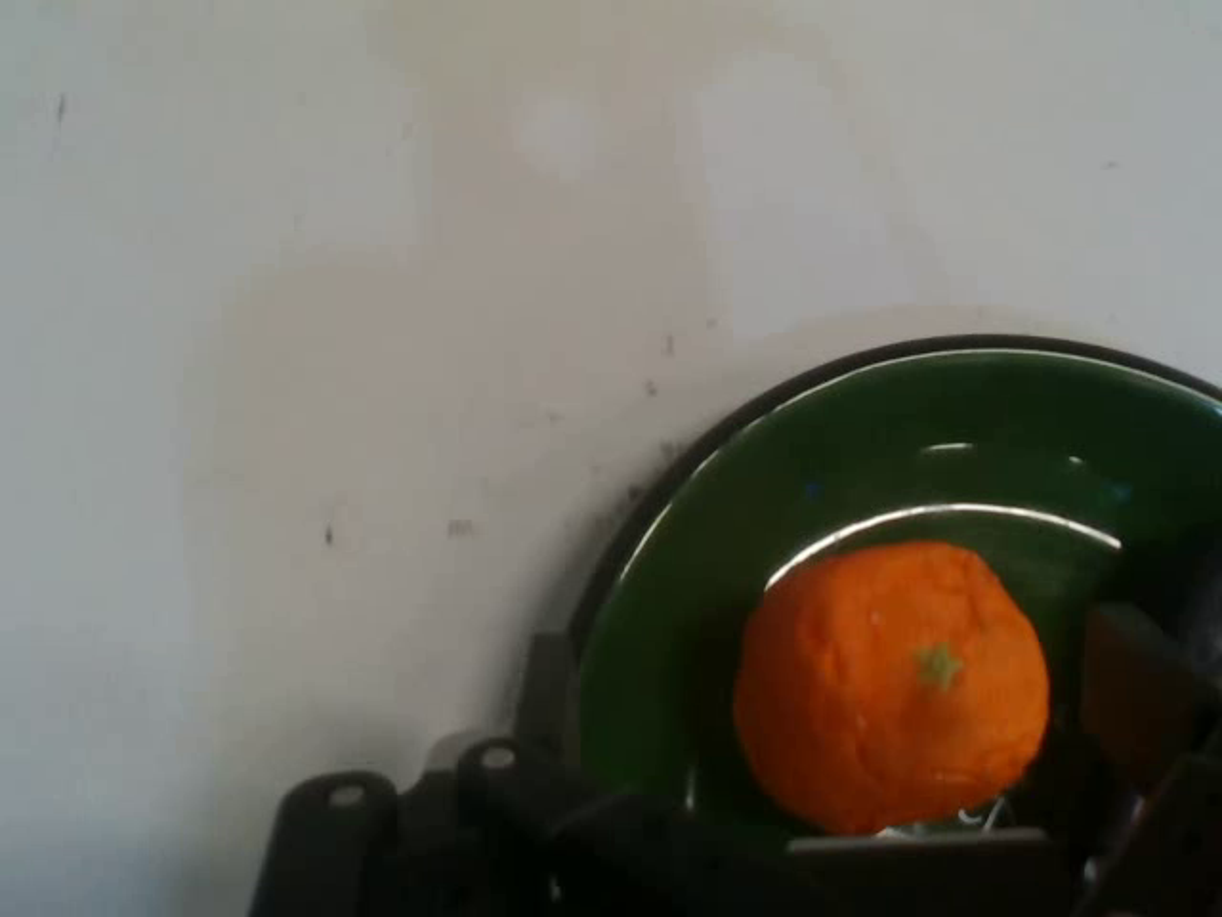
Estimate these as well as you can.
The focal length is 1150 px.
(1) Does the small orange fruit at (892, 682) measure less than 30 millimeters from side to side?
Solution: no
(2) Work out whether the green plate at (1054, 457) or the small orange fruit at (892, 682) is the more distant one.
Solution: green plate
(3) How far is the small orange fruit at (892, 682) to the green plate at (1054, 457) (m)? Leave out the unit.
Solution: 0.10
